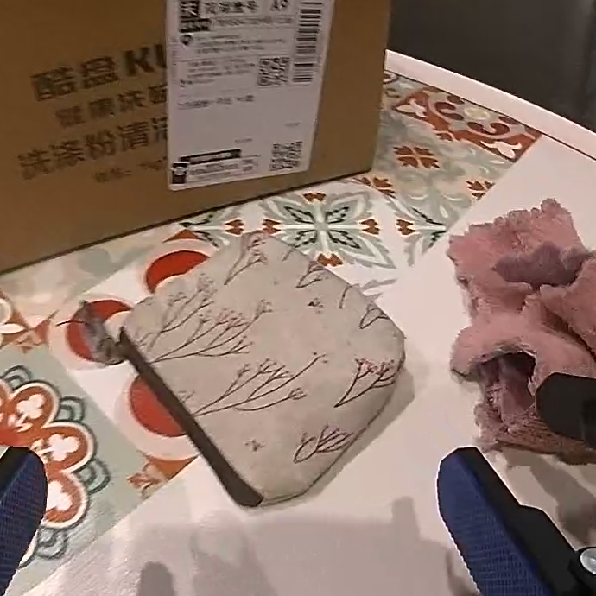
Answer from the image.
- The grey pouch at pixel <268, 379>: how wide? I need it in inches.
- 3.1in.
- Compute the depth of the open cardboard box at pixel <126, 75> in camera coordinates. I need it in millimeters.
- 199mm.
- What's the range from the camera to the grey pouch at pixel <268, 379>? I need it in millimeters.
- 184mm.
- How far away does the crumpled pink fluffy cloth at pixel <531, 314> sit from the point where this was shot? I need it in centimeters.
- 17.0cm.
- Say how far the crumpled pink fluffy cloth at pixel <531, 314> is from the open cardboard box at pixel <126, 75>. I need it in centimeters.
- 18.2cm.
